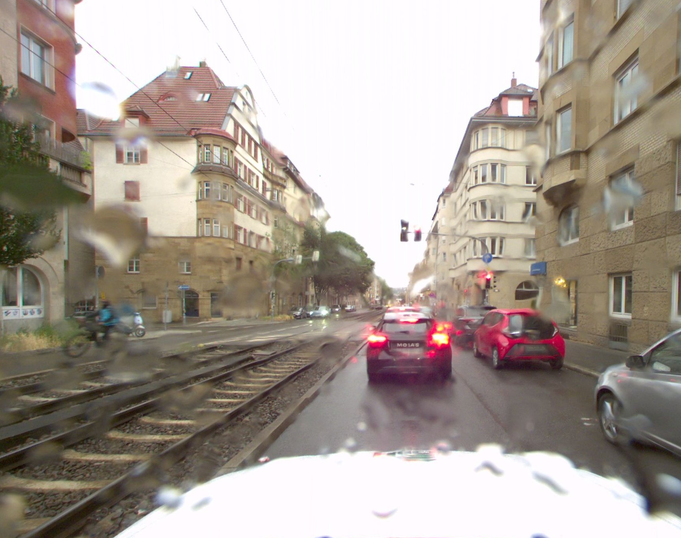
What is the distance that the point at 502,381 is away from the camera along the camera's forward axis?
8368 millimetres

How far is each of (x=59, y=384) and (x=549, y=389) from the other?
405 inches

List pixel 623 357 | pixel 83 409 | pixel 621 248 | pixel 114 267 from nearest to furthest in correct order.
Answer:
1. pixel 623 357
2. pixel 83 409
3. pixel 621 248
4. pixel 114 267

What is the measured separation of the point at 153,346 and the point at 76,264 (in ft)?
102

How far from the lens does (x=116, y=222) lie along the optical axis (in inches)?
1517

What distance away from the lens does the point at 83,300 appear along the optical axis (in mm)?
41306

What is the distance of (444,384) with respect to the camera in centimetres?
721

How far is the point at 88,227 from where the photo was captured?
139 ft

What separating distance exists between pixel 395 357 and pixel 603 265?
906 centimetres

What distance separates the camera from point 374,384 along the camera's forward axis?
742 cm

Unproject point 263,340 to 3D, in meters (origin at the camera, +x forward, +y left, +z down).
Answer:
(16.78, 3.12, 3.03)

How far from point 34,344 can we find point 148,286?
25.0 meters

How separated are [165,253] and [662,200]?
37.2m

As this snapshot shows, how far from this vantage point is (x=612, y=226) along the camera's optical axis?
1147 centimetres

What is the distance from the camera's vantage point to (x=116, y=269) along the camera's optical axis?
1507 inches

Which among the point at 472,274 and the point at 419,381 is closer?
the point at 419,381

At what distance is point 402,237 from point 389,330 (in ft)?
48.6

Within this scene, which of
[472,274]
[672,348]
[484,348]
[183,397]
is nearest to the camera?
[672,348]

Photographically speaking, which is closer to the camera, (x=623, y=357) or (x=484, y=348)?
(x=623, y=357)

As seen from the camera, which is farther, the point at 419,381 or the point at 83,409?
the point at 419,381

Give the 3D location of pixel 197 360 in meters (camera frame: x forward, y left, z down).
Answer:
(12.44, 4.31, 2.85)

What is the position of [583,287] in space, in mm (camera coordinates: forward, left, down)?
(13004, -9037, 667)

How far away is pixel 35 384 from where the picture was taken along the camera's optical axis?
28.2 ft
